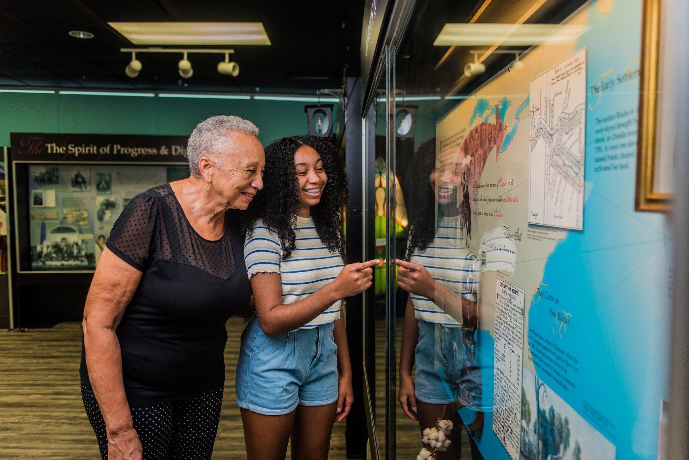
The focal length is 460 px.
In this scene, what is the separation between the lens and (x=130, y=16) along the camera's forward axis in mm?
4805

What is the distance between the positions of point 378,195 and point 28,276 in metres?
6.05

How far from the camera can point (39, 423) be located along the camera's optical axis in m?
3.29

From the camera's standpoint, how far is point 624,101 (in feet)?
1.08

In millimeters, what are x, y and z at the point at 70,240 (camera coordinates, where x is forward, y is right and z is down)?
(6461, -3817, 145)

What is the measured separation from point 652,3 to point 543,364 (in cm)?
37

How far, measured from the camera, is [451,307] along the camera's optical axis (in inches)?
35.6

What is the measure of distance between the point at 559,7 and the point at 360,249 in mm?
2249

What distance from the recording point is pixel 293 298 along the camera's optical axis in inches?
58.7

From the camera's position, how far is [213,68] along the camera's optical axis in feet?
21.5

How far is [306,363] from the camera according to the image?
5.03ft

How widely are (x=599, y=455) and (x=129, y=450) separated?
4.25 ft

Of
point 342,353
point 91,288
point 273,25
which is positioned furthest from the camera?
point 273,25

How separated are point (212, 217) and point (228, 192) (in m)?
0.12

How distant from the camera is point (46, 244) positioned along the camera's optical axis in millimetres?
6359

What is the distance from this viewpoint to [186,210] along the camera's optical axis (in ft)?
4.57

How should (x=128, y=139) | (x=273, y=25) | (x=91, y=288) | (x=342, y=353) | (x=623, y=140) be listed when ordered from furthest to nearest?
(x=128, y=139)
(x=273, y=25)
(x=342, y=353)
(x=91, y=288)
(x=623, y=140)

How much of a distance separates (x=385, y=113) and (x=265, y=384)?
0.95 m

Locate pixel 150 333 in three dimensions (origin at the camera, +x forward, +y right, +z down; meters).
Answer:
(1.34, -0.56, 0.30)

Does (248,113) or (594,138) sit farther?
(248,113)

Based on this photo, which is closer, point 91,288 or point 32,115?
point 91,288

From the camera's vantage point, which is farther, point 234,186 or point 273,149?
point 273,149

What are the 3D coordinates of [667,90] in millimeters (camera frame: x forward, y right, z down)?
(263, 183, -79)
